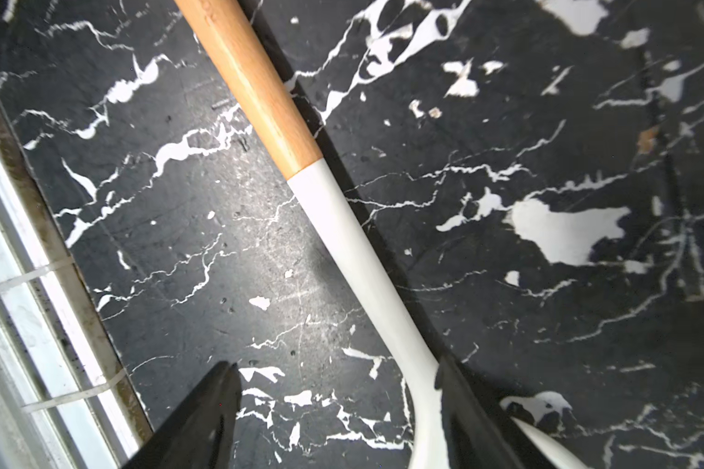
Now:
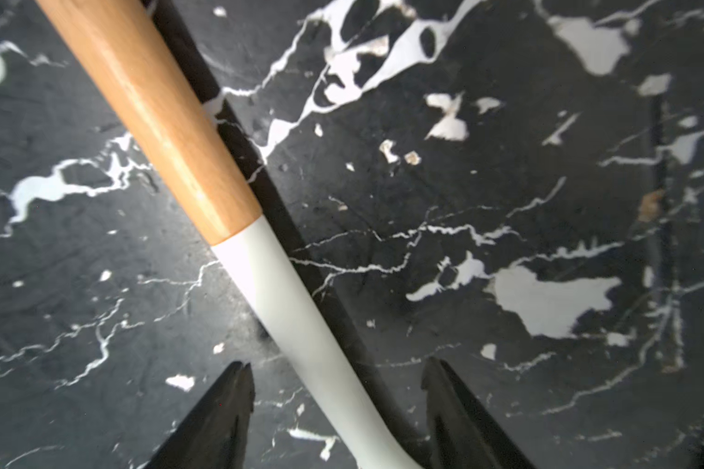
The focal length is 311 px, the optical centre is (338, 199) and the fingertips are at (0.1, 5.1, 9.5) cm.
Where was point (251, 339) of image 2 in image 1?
[313, 266]
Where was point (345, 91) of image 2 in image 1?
[382, 66]
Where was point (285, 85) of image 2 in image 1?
[338, 65]
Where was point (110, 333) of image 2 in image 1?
[211, 260]
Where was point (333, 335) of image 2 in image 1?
[379, 259]
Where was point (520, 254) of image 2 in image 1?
[532, 188]
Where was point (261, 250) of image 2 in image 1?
[322, 182]
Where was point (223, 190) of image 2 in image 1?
[297, 135]
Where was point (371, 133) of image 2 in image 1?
[402, 96]
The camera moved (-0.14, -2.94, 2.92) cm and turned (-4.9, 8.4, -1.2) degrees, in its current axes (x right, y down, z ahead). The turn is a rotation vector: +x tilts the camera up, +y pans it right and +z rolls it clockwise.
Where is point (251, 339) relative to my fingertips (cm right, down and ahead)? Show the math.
In image 1: (313, 266)
Lens distortion: small
Corrected for the turn = (313, 266) rotated by (4.9, -8.4, 1.2) degrees = (266, 239)
Parallax in y = 239 − 339 = -100 px
Pixels from centre = 239 − 199 = 40 px
Depth = (focal length × move down − pixels from centre × move ahead) / parallax = (311 × (-2.94) − 40 × 2.92) / (-100) = (-914.34 − 116.8) / (-100) = -1031.14 / (-100) = 10.3 cm
Right of the camera ≈ -2.9 cm
Down from the camera ≈ 4.3 cm
From the fingertips = (right, down, depth) − fingertips = (-2.9, 4.3, 10.3) − (0.1, 5.1, 9.5) = (-3.0, -0.8, 0.8) cm
Between the fingers? maybe
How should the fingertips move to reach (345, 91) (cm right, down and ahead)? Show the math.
In image 1: (382, 66)
Lens distortion: small, but non-square pixels can throw off triangulation
Depth ≈ 8.6 cm
Right of the camera ≈ 0.2 cm
Down from the camera ≈ -2.8 cm
From the fingertips = (right, down, depth) − fingertips = (0.2, -2.8, 8.6) − (0.1, 5.1, 9.5) = (0.1, -7.9, -0.9) cm
Between the fingers? no
